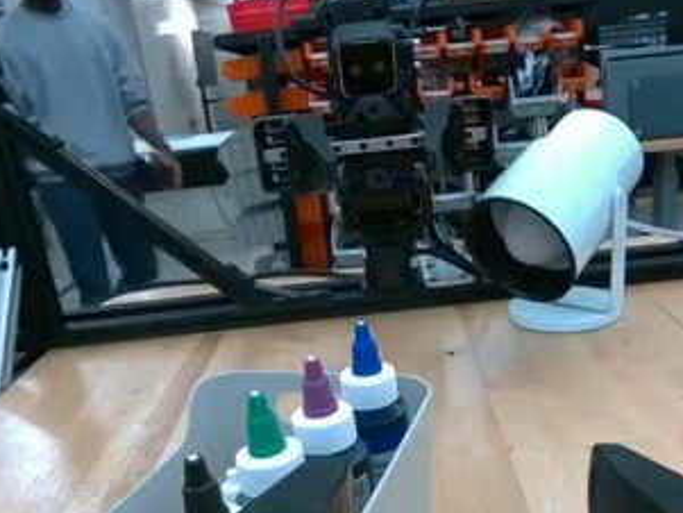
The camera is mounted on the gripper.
[request] Is the white lamp more than 50 mm wide?
[A] No [B] Yes
[reply] [B] Yes
[request] In the image, is the white lamp down or up with respect to the bottle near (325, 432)?
[A] up [B] down
[reply] [A] up
[request] Which direction, right or left, gets the bottle over to the white lamp?
[A] left [B] right
[reply] [B] right
[request] If the bottle were pushed to the white lamp, would it move closer to the viewer or farther from the viewer?
[A] farther [B] closer
[reply] [A] farther
